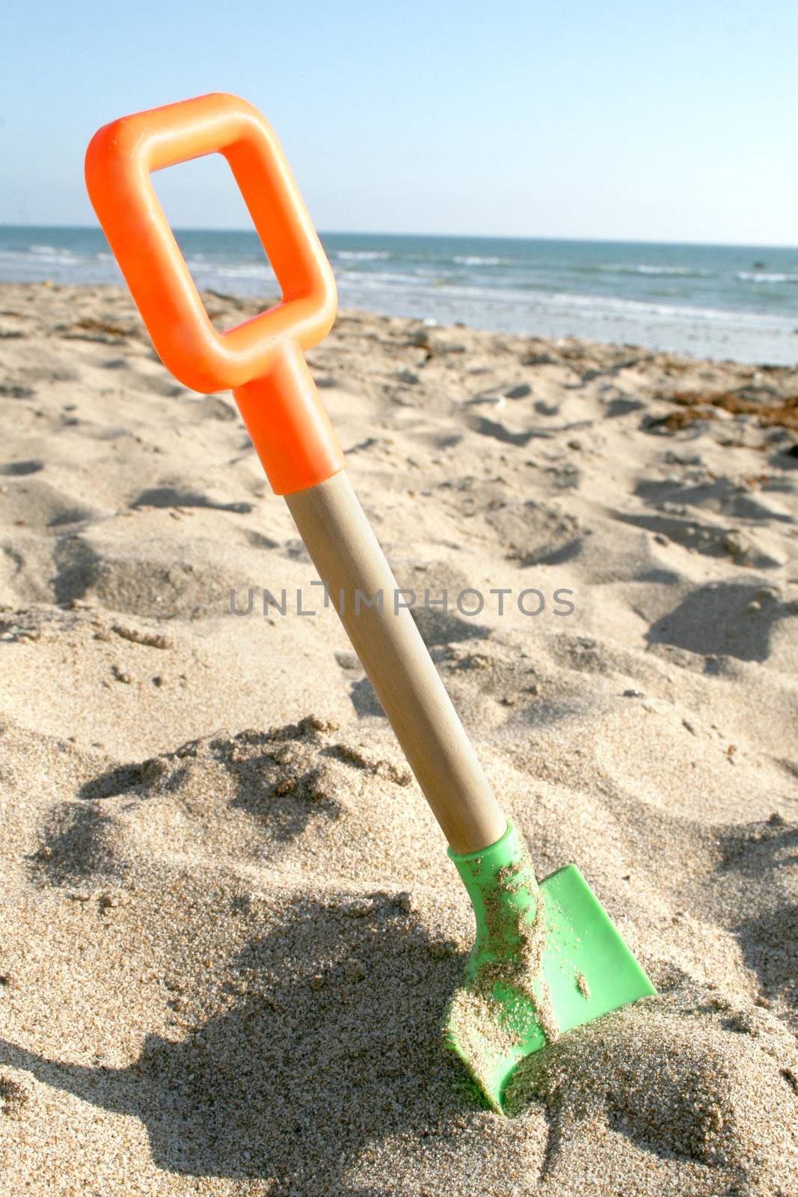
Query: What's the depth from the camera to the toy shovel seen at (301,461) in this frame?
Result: 0.561 m.
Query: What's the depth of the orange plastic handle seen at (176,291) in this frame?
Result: 0.514 m.
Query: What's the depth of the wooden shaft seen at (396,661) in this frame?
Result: 0.584 m.
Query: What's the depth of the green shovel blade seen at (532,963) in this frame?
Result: 0.631 m.
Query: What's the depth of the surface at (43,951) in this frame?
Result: 0.652 m.
